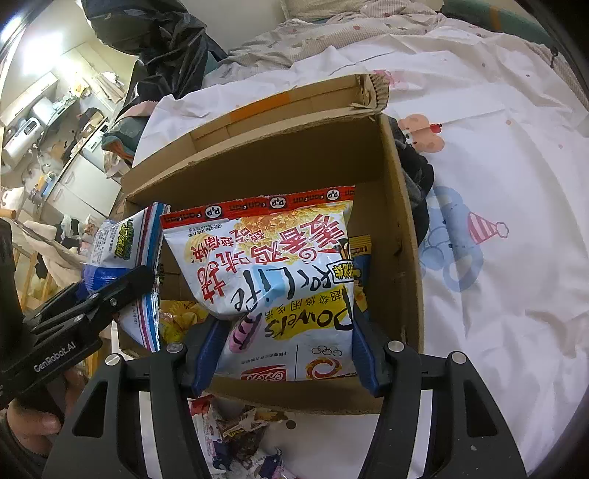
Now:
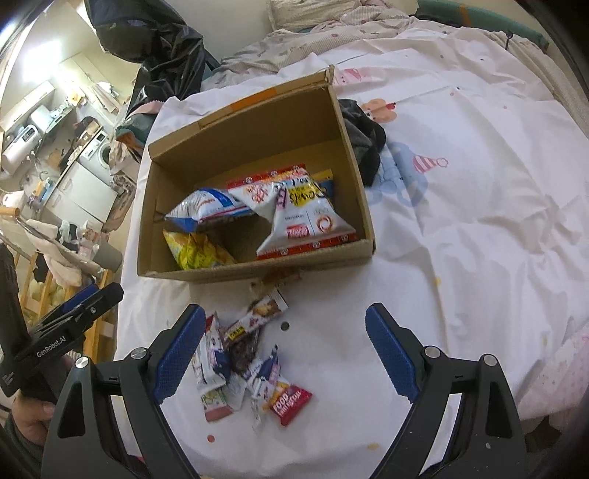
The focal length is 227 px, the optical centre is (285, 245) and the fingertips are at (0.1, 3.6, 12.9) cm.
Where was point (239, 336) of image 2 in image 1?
[239, 434]
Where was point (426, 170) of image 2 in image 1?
[482, 239]
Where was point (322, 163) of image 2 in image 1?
[358, 221]
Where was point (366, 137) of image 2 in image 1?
[414, 185]
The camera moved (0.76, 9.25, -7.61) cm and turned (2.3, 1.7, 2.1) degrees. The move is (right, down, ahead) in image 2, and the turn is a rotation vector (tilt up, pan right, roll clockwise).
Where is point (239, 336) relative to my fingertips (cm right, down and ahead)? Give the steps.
In image 1: (239, 434)
Lens distortion: too large to triangulate
Depth by eye ≈ 22.7 cm
Right of the camera ≈ -5.0 cm
Down from the camera ≈ 9.9 cm
From the fingertips = (right, down, depth) - fingertips = (-5.0, 9.9, 22.7) - (0.1, 3.6, 12.9) = (-5.1, 6.3, 9.8) cm
Between the fingers? no
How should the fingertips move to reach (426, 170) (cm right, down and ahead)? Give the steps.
In image 1: (482, 239)
Lens distortion: too large to triangulate
Depth by eye ≈ 24.7 cm
Right of the camera ≈ 18.6 cm
Down from the camera ≈ -10.0 cm
From the fingertips = (right, down, depth) - fingertips = (18.6, -10.0, 24.7) - (0.1, 3.6, 12.9) = (18.5, -13.6, 11.8) cm
Between the fingers? no
